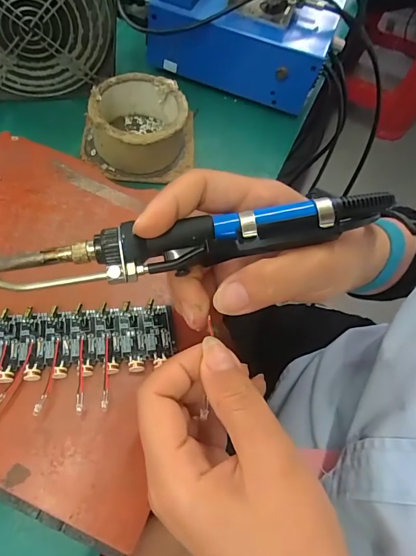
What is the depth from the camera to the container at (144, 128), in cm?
36.1
